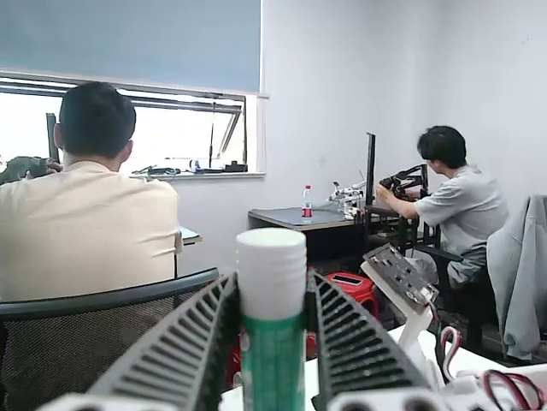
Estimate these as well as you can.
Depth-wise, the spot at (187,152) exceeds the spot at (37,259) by 1.7m.
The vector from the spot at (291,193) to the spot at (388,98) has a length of 1.2m.
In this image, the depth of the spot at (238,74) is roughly 2.5m.
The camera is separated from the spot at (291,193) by 2.8m.
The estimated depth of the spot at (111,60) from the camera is 2.1m.
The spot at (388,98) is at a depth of 3.2m.
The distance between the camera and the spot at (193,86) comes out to 2.3m.
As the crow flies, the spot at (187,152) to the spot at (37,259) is 1.8m.
